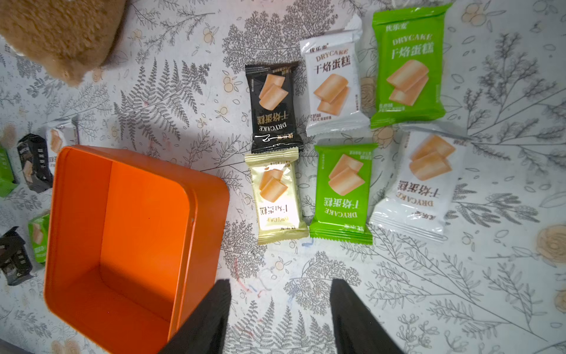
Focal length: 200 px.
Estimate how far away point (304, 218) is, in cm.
19.7
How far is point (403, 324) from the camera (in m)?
0.175
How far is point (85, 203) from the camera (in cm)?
24.8
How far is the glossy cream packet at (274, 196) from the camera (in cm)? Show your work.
Real size ≈ 4.3 cm
Edges: (254, 199), (297, 193)
Size in the image = √((297 - 254)² + (199 - 193)²) = 43 px
Distance = focal length × real size / size in the image = 200 × 4.3 / 43 = 20.0 cm
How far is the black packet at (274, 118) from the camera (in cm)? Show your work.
Real size ≈ 7.6 cm
Edges: (271, 65), (276, 149)
Size in the image = √((276 - 271)² + (149 - 65)²) = 84 px
Distance = focal length × real size / size in the image = 200 × 7.6 / 84 = 18.1 cm
